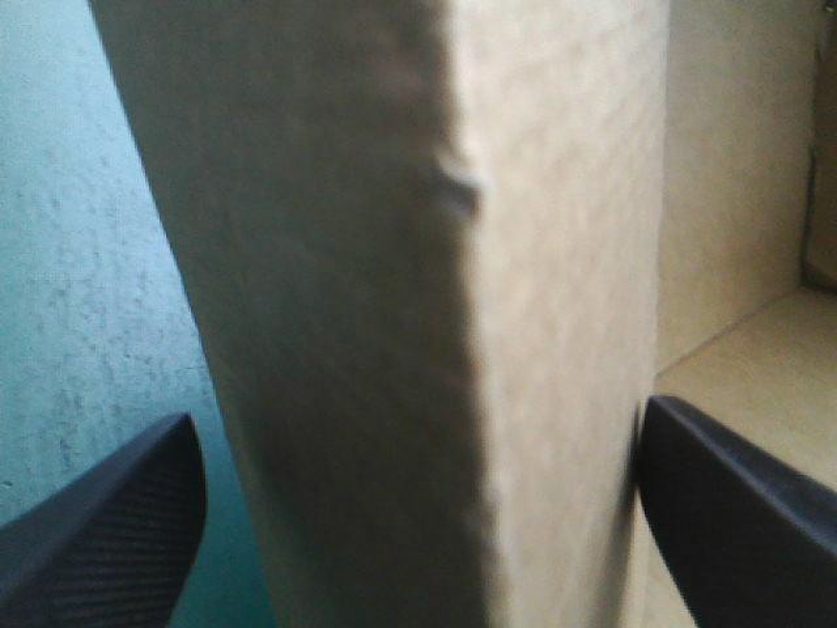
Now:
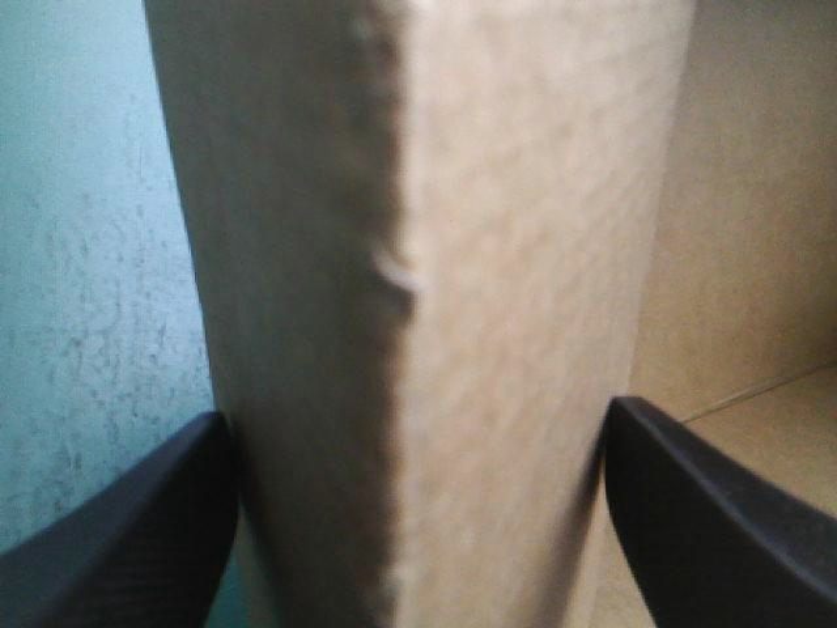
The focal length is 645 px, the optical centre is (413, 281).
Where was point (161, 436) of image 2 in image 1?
[156, 375]
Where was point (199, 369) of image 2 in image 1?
[184, 309]
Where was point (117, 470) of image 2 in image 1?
[116, 408]
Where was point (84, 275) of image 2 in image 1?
[58, 228]
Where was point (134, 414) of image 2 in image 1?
[126, 355]
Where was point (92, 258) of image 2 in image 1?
[64, 211]
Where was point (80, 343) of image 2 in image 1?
[64, 293]
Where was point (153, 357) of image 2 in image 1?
[138, 302]
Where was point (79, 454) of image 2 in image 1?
[78, 396]
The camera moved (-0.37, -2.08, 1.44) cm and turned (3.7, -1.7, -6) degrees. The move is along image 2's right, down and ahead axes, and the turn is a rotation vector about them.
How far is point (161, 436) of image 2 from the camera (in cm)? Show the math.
In image 1: (156, 375)
Lens distortion: small
With the camera's turn undone = (156, 375) rotated by (-3.7, 1.7, 6) degrees = (165, 390)
Shift in y = 390 - 436 = -46 px
Pixels from centre = 390 - 281 = 109 px
Depth = (focal length · move down - pixels from centre · move ahead) / shift = (645 · (-2.08) - 109 · 1.44) / (-46) = (-1341.6 - 156.96) / (-46) = -1498.56 / (-46) = 32.6 cm
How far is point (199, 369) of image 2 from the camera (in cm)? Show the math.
In image 1: (184, 309)
Lens distortion: small
With the camera's turn undone = (184, 309) rotated by (-3.7, 1.7, 6) degrees = (201, 327)
Shift in y = 327 - 369 = -42 px
Pixels from centre = 327 - 281 = 46 px
Depth = (focal length · move down - pixels from centre · move ahead) / shift = (645 · (-2.08) - 46 · 1.44) / (-42) = (-1341.6 - 66.24) / (-42) = -1407.84 / (-42) = 33.5 cm
